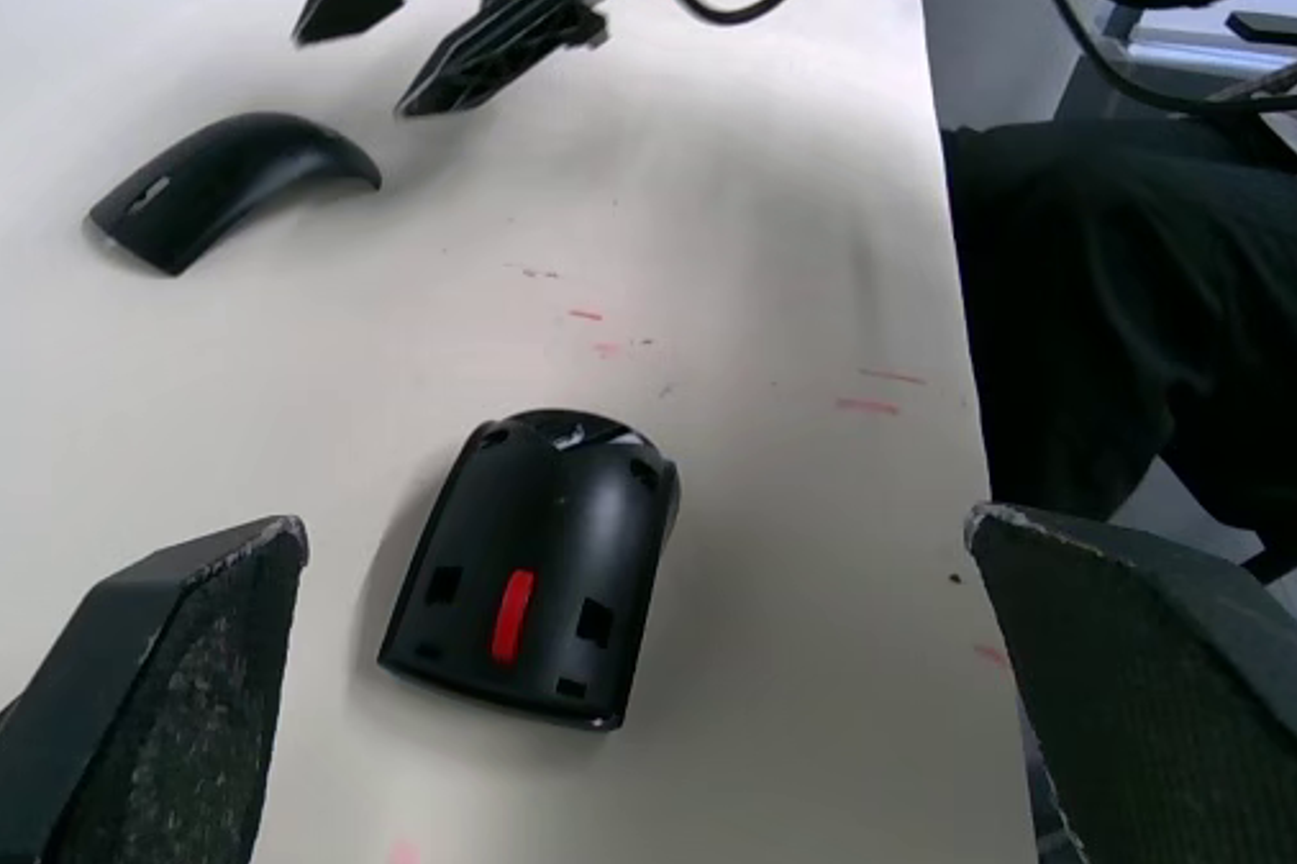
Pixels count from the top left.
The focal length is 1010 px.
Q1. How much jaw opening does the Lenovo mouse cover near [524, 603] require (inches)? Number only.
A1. 2.2

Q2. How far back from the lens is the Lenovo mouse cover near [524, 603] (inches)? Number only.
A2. 9.0

